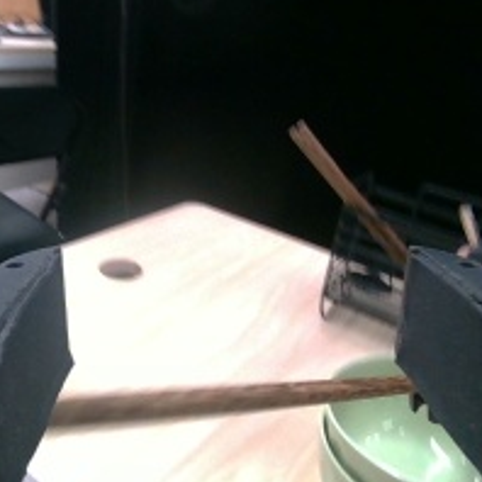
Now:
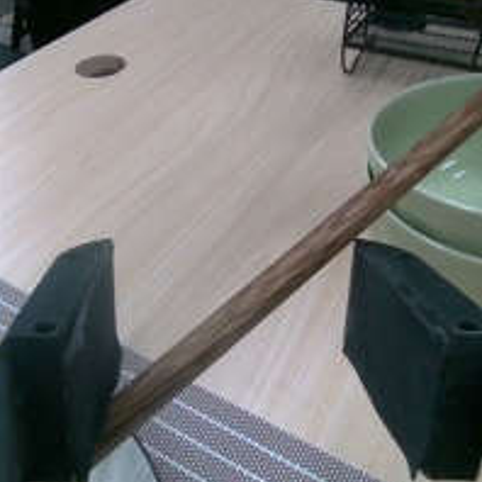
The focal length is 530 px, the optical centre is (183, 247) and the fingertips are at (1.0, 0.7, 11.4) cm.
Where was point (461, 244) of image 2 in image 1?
out of view
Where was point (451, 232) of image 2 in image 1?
out of view
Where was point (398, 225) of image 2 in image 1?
[339, 472]
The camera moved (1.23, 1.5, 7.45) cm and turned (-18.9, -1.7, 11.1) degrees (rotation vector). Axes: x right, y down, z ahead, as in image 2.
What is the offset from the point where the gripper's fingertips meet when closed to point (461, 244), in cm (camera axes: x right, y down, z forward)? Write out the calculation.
Match in image 1: out of view, so can't triangulate
Depth by eye ≈ 22.1 cm
Right of the camera = (x - centre x) × depth / focal length = (461 - 183) × 22.1 / 530 = 11.6 cm
Down from the camera = (y - centre y) × depth / focal length = (244 - 247) × 22.1 / 530 = -0.1 cm
From the fingertips = (right, down, depth) - fingertips = (11.6, -0.1, 22.1) - (1.0, 0.7, 11.4) = (10.6, -0.8, 10.7) cm
Between the fingers? no
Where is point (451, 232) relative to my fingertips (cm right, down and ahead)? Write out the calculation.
Match in image 1: out of view, so can't triangulate
Depth by eye ≈ 21.9 cm
Right of the camera = (x - centre x) × depth / focal length = (451 - 183) × 21.9 / 530 = 11.1 cm
Down from the camera = (y - centre y) × depth / focal length = (232 - 247) × 21.9 / 530 = -0.6 cm
From the fingertips = (right, down, depth) - fingertips = (11.1, -0.6, 21.9) - (1.0, 0.7, 11.4) = (10.1, -1.3, 10.5) cm
Between the fingers? no
